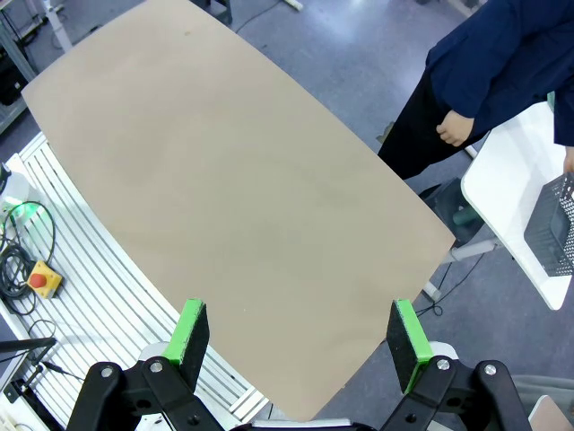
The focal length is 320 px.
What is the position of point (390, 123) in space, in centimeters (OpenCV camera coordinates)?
(64.0, -61.5, 190.4)

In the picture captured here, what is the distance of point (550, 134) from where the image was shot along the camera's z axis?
0.99 m

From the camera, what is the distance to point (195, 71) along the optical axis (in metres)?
0.78

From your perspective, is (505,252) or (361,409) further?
(505,252)

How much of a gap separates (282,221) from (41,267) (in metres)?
0.64

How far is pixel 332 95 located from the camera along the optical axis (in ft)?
6.18

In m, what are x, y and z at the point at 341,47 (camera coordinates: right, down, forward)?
(0.370, -1.212, 2.018)

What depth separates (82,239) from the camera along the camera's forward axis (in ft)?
2.50

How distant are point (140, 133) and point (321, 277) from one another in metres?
0.55

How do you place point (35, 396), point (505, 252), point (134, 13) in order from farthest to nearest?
point (505, 252)
point (134, 13)
point (35, 396)

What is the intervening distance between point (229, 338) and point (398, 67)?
215.4 centimetres

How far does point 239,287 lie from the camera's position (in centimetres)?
66.5

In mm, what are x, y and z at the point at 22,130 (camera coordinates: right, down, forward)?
(-1783, -615, 1604)

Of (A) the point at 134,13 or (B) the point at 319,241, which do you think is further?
(A) the point at 134,13

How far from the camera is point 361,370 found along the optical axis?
1505 millimetres

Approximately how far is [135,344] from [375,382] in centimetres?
124.8

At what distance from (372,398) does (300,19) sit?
2.46 metres

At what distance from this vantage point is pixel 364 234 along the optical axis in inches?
29.01

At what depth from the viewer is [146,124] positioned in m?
0.72

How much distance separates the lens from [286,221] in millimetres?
716

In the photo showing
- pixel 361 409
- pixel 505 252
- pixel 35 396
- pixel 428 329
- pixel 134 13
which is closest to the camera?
pixel 35 396

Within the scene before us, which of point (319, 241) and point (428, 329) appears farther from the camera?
point (428, 329)

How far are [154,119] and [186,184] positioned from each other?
0.20m
